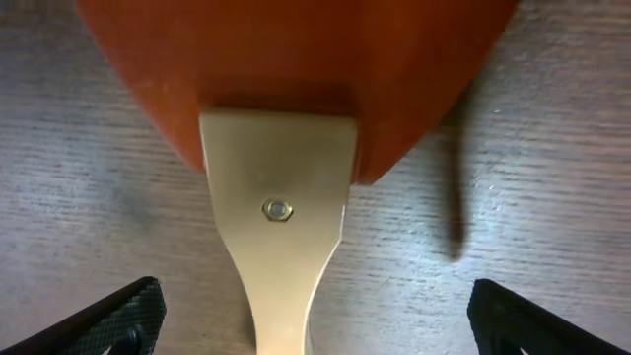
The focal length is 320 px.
the spot at (x=595, y=50) camera range (centimeters) = 7.0
the spot at (x=412, y=43) z-depth (centimeters) = 6.2
est. distance the spot at (x=292, y=191) to the unpacked orange spatula at (x=296, y=80) (centimeters) = 2.5
nearer of the spot at (x=180, y=270) and the spot at (x=315, y=74) = spot at (x=315, y=74)
the unpacked orange spatula at (x=296, y=80) camera distance (centimeters) = 6.7
viewer distance to the spot at (x=239, y=155) (centimeters) = 7.2
distance from camera to the spot at (x=263, y=299) (centimeters) = 9.6
camera depth of the spot at (x=292, y=191) (centimeters) = 7.6
